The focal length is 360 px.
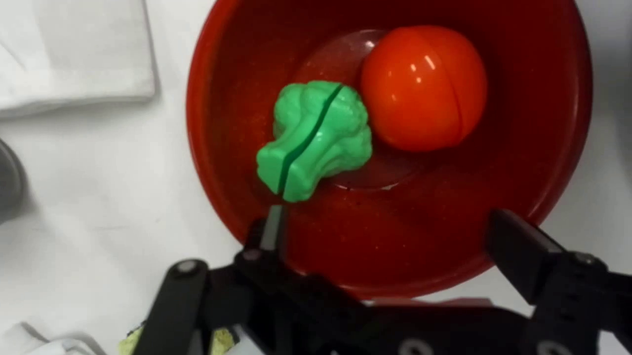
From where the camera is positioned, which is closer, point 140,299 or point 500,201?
point 500,201

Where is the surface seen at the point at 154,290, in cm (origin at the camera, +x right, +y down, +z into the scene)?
(-10.8, 7.5, 24.2)

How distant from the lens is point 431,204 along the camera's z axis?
19.1 cm

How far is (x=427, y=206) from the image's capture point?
0.191 meters

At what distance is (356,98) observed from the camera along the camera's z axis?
0.543 feet

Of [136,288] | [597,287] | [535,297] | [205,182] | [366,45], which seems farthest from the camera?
[136,288]

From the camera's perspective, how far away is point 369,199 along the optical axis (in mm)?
206

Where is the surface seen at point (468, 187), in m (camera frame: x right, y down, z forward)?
(0.077, 0.005, 0.183)

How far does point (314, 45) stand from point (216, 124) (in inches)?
2.68

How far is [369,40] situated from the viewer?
18.9cm

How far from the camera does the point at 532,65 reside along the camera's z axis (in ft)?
0.489

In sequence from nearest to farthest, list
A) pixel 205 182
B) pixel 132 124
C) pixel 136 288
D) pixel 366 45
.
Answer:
pixel 205 182, pixel 366 45, pixel 132 124, pixel 136 288

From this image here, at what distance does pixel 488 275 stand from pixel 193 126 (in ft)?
0.634

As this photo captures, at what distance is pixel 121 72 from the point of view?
186 millimetres

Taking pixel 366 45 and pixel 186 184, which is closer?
pixel 366 45

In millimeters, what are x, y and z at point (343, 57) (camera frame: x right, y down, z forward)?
(15, -64, 192)

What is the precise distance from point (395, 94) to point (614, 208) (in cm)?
15.6

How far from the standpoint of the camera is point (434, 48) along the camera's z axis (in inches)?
5.87

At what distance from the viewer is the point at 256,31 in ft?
0.541

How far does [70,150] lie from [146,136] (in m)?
0.049

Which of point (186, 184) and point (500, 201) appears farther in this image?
point (186, 184)

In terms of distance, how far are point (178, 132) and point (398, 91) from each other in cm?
13.0

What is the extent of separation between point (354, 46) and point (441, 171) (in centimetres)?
8.2
